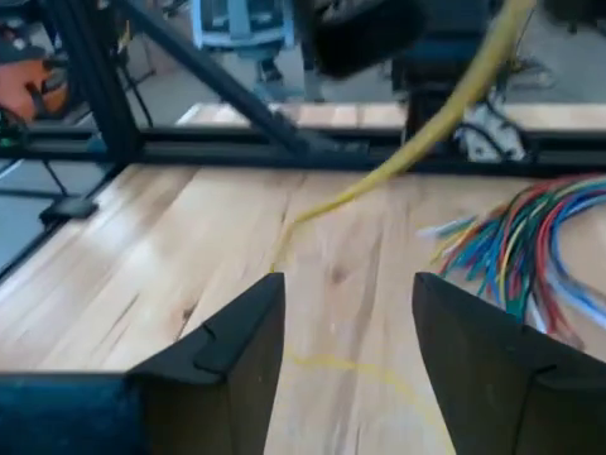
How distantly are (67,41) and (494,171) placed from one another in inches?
17.76

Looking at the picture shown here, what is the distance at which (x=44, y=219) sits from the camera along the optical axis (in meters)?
0.43

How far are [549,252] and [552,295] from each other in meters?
0.04

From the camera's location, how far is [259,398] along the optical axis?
76 mm

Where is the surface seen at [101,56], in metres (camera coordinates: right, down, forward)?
(-0.214, -0.182, 0.434)

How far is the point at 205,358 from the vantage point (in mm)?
63

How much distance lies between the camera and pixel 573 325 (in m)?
0.26

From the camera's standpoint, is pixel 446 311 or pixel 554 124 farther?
pixel 554 124

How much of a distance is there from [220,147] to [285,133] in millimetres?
96

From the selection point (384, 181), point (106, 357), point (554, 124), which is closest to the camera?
point (106, 357)

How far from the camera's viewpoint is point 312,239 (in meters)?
0.35

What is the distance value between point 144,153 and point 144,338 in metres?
0.27

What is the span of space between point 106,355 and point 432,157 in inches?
13.25

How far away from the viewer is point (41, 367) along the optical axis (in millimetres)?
284

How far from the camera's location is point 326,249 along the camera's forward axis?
344mm

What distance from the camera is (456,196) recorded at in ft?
1.24

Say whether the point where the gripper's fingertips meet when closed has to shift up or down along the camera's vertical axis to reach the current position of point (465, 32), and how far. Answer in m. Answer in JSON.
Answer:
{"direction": "up", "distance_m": 0.175}

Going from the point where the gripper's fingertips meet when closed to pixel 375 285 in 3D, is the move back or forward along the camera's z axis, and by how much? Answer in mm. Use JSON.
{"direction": "forward", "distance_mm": 196}

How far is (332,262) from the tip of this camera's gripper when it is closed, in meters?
0.22

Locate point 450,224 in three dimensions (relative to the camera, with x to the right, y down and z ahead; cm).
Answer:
(12.6, -0.3, 34.6)

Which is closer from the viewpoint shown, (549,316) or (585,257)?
(549,316)

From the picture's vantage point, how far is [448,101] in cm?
37.5

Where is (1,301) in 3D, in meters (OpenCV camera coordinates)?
(-0.249, 0.061, 0.341)

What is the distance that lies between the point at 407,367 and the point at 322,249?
12.6cm

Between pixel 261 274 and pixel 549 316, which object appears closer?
pixel 549 316

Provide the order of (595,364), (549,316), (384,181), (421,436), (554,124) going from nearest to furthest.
1. (595,364)
2. (421,436)
3. (549,316)
4. (384,181)
5. (554,124)

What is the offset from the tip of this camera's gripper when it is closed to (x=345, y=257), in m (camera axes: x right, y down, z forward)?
(0.021, 0.006, 0.224)
